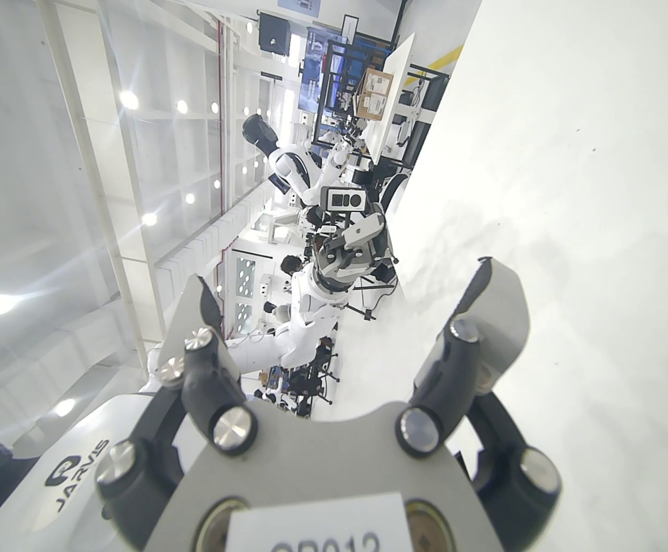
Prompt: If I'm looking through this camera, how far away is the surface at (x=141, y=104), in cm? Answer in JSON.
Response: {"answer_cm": 348.6}

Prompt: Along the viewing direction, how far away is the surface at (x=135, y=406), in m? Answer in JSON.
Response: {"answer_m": 0.417}

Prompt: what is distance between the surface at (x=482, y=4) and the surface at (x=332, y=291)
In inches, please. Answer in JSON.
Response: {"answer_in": 20.8}

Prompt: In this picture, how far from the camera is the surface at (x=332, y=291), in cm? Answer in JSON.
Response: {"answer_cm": 38.4}

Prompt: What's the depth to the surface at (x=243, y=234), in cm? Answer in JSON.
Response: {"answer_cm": 576.4}

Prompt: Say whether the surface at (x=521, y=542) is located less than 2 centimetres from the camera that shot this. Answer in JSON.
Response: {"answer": false}

